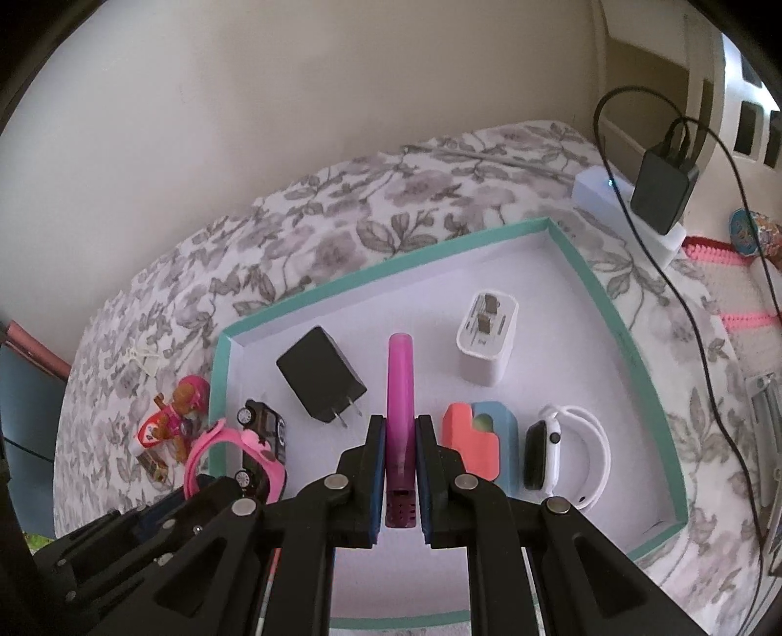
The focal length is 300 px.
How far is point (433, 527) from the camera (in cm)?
6.6
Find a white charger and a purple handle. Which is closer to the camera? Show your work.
White charger: at (487, 332), depth ≈ 14.9 cm
Purple handle: at (400, 407), depth ≈ 11.3 cm
Compare the depths: 11.3 < 14.9
Closer: purple handle
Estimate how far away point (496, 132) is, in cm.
31.6
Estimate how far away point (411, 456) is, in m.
0.108
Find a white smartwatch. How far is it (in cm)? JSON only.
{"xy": [544, 436], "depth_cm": 12.8}
